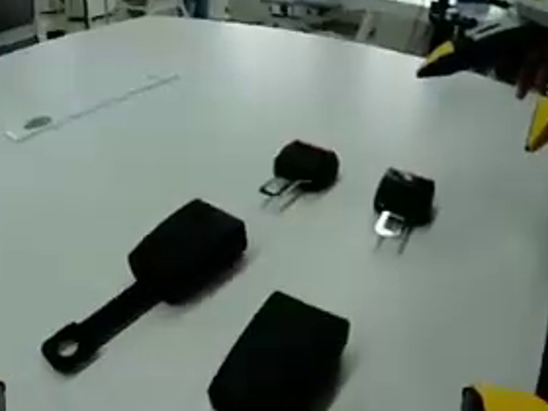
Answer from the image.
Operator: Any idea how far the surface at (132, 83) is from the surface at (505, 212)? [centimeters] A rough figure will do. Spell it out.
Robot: fifty-three centimetres
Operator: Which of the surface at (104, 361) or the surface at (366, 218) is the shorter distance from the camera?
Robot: the surface at (104, 361)
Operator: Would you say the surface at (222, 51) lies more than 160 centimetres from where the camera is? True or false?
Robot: false
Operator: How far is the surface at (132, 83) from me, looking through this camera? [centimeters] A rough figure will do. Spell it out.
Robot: fifty-nine centimetres
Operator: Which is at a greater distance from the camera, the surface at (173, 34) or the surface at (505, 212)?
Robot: the surface at (173, 34)
